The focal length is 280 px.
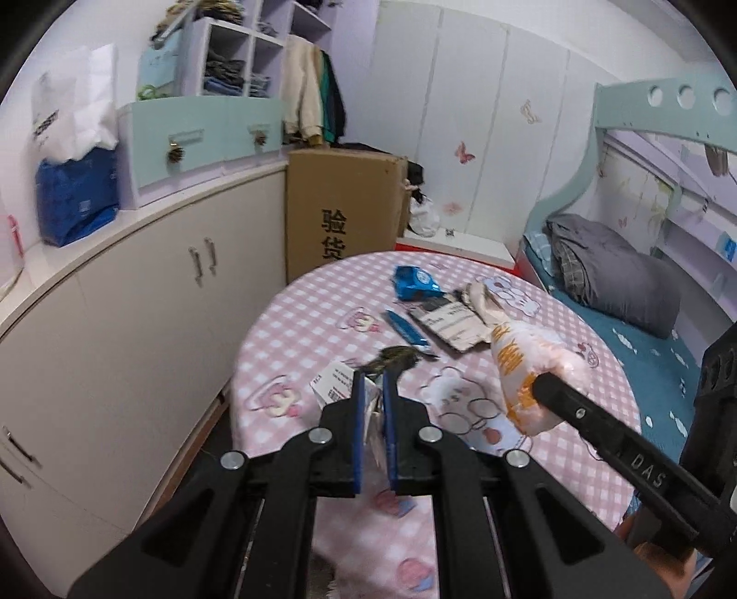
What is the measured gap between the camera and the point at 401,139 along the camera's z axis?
1.451 meters

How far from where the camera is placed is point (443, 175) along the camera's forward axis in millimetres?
1527

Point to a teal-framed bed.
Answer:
(645, 341)

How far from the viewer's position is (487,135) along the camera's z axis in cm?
132.1

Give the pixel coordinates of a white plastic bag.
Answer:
(74, 111)

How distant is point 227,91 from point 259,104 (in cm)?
17.8

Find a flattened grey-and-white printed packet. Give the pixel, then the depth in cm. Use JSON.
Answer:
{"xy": [449, 323], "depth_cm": 35.6}

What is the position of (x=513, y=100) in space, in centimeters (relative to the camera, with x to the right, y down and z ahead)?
(82.6, -119.1, 114.9)

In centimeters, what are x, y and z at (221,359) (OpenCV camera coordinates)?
(-54.0, 18.6, 91.8)

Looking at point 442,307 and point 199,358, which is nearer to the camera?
point 442,307

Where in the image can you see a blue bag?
(76, 198)

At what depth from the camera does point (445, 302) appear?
399 millimetres

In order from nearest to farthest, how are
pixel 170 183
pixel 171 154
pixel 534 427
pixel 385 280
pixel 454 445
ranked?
pixel 454 445 < pixel 534 427 < pixel 385 280 < pixel 171 154 < pixel 170 183

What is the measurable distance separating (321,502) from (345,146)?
5.074ft

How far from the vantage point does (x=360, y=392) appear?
10.6 cm

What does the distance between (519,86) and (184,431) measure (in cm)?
227.1

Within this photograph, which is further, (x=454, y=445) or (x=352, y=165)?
(x=352, y=165)

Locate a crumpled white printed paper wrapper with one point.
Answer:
[333,385]

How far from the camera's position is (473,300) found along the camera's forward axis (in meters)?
0.390

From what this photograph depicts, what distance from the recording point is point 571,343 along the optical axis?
0.373 metres

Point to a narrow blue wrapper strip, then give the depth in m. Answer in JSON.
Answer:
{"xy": [408, 332], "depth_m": 0.349}

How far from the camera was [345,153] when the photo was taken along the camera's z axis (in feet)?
3.185

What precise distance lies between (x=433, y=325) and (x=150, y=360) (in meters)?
0.703
